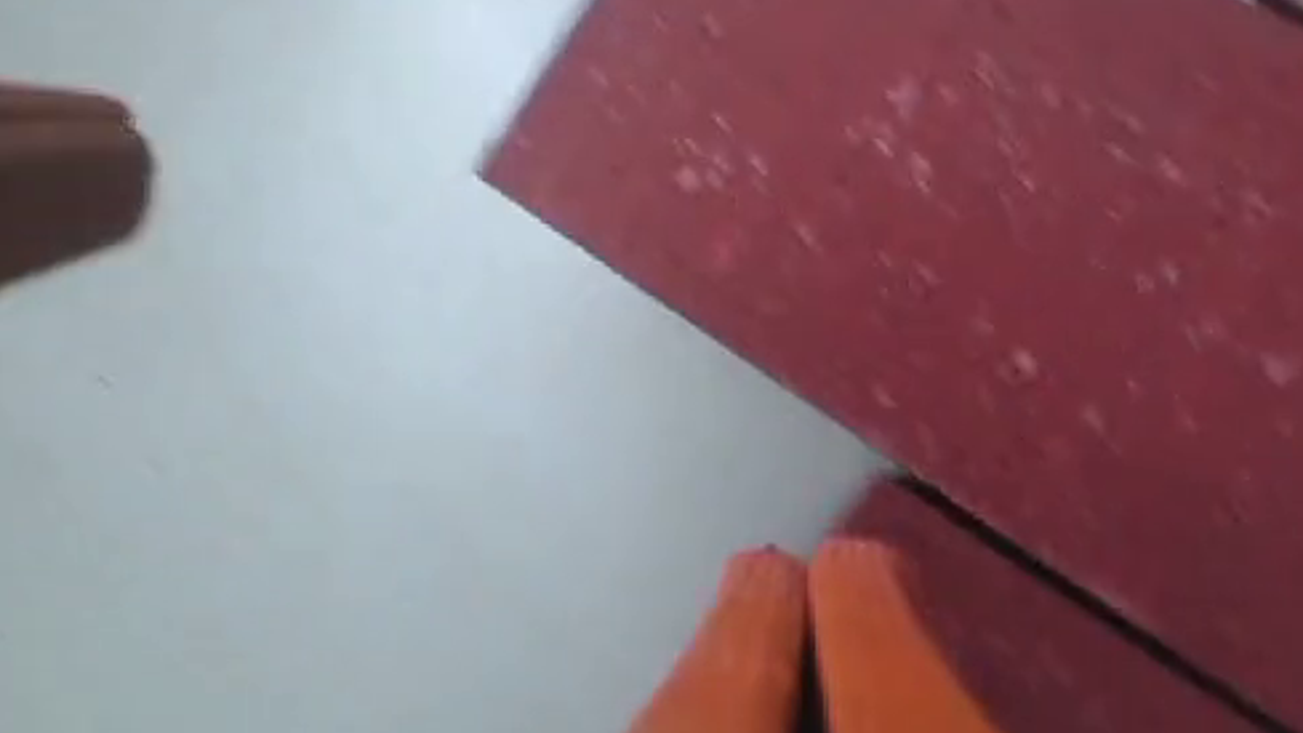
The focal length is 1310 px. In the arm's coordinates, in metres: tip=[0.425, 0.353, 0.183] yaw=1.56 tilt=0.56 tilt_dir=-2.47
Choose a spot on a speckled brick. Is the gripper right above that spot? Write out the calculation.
Speckled brick: at (1277, 339)
Spot straight below the gripper: (1073, 511)
Gap right in the picture ≈ 0.037 m
Gap up in the picture ≈ 0.033 m
Picture right, in the arm's axes = (cos(yaw), sin(yaw)) = (cos(1.56), sin(1.56)) = (0.011, 1.000)
Picture up, in the arm's axes = (-sin(yaw), cos(yaw)) = (-1.000, 0.011)
Move = gap right × picture right + gap up × picture up = 0.037 × (0.011, 1.000) + 0.033 × (-1.000, 0.011) = (-0.033, 0.037) m
New position = tip + move = (0.425, 0.353) + (-0.033, 0.037) = (0.392, 0.390) m
Distance to move = √((-0.033)² + 0.037²) = 0.050 m
Lined up (within 0.02 m)? 0.050 ≥ 0.02, so no
